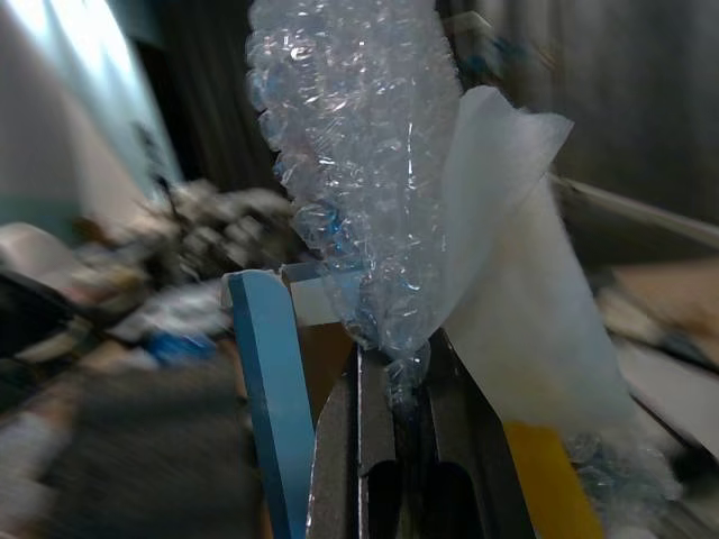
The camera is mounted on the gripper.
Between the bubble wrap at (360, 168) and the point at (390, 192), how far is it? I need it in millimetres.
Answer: Estimated: 9 millimetres.
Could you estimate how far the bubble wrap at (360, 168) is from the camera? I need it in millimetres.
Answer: Around 97 millimetres.
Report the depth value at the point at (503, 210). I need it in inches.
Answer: I'd estimate 4.1 inches.
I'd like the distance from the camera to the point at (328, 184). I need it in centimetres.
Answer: Around 9.8 centimetres.
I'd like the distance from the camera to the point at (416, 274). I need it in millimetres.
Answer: Roughly 88 millimetres from the viewpoint.
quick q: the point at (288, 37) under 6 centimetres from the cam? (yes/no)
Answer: No
